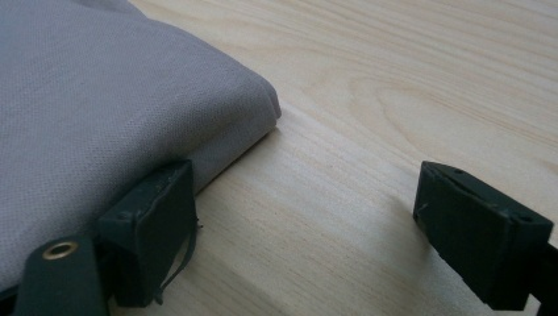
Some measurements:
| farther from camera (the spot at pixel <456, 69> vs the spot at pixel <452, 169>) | spot at pixel <456, 69> |
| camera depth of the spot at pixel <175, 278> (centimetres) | 9 |
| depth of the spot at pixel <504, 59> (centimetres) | 14 |
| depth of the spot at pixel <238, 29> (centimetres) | 15 |
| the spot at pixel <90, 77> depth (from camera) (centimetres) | 9 |
